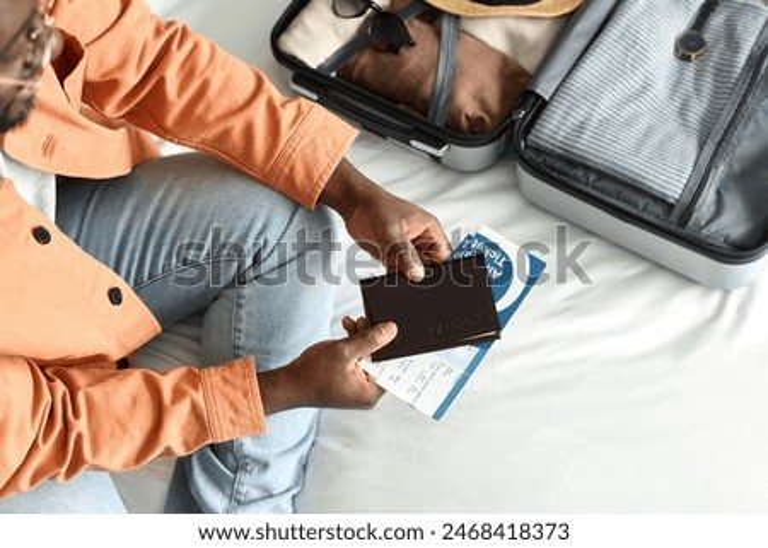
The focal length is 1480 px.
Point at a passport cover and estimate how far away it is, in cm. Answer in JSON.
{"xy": [434, 308], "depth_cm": 149.1}
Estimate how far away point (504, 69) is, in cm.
172.1
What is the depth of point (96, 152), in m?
1.504
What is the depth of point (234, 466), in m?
1.511
